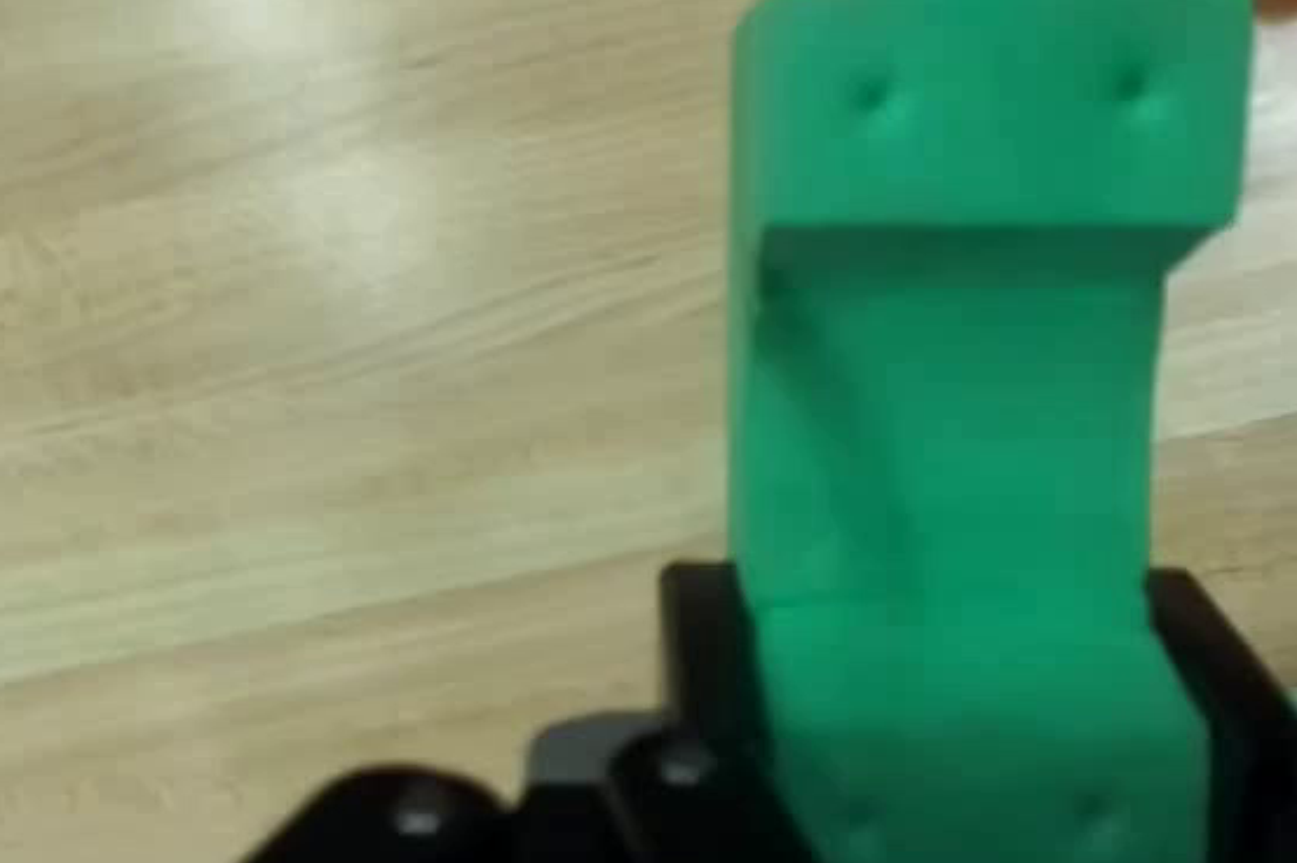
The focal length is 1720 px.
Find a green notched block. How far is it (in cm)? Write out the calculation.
Location: (965, 402)
Endpoints: (733, 442), (1150, 452)
Apparent size = √((1150 − 733)² + (452 − 442)²) = 417 px
True size ≈ 3.7 cm
Depth = focal length × true size ÷ apparent size = 1720 × 3.7 ÷ 417 = 15.3 cm
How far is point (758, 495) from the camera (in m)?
0.15
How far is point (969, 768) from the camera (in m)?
0.14
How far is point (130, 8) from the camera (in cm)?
39.3
